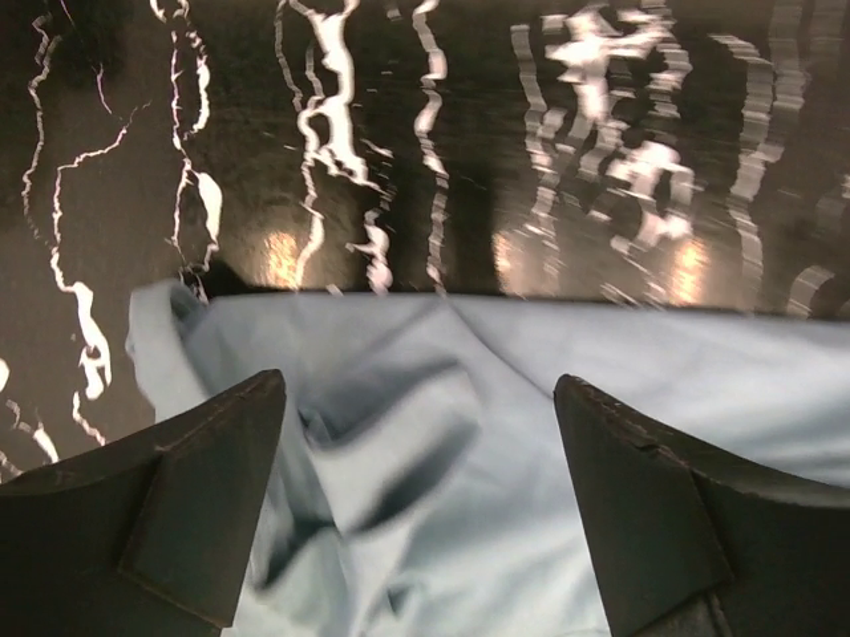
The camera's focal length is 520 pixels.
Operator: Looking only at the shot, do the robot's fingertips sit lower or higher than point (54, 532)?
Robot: higher
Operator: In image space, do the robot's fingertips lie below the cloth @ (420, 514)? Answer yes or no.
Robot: no
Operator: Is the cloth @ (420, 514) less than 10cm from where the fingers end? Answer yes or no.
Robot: yes
